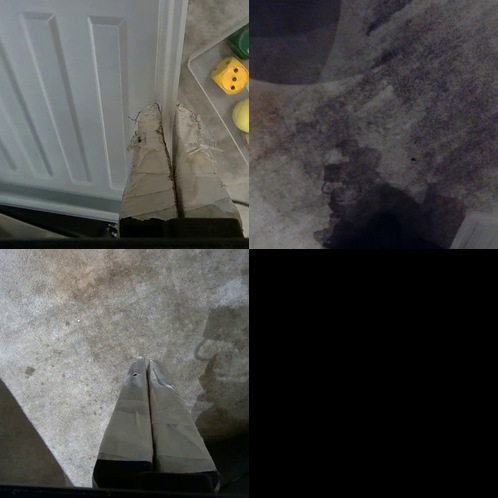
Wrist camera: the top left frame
Seen from the camera, the spot at column 233, row 62 lies at a depth of 13.8 in.
Seen from the camera, the spot at column 219, row 117 lies at a depth of 17.2 in.
Seen from the camera, the spot at column 215, row 12 lies at a depth of 14.4 in.
Seen from the camera, the spot at column 209, row 109 lies at a depth of 17.0 in.
Seen from the camera, the spot at column 247, row 126 lies at a depth of 15.1 in.
Seen from the camera, the spot at column 247, row 36 lies at a depth of 12.9 in.
Measured from the camera, the spot at column 218, row 135 is 17.9 in away.
